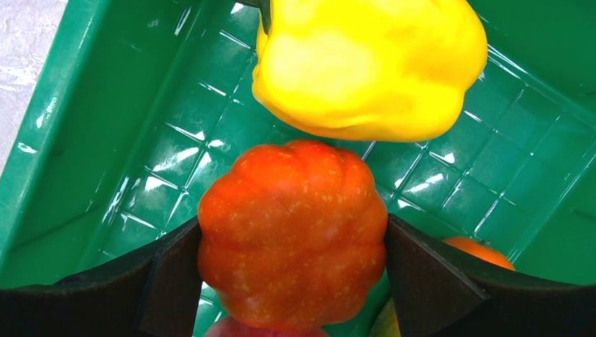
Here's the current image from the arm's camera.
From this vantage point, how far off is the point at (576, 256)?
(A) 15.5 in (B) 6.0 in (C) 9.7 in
B
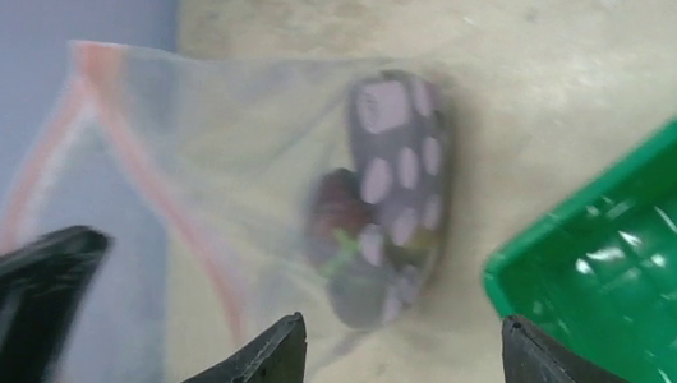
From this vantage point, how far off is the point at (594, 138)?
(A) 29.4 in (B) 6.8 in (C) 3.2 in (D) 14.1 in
D
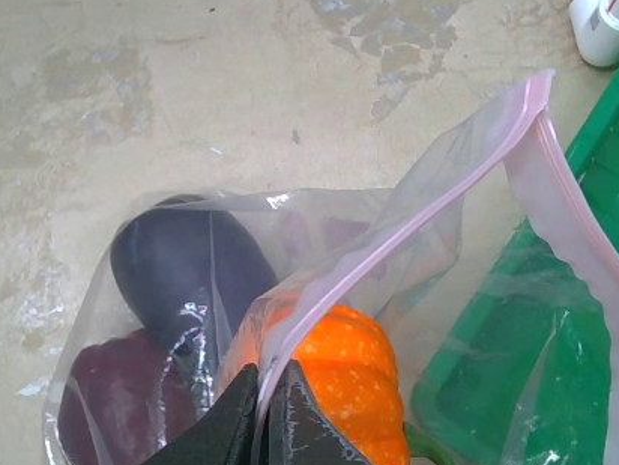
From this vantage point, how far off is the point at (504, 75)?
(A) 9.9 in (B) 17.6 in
B
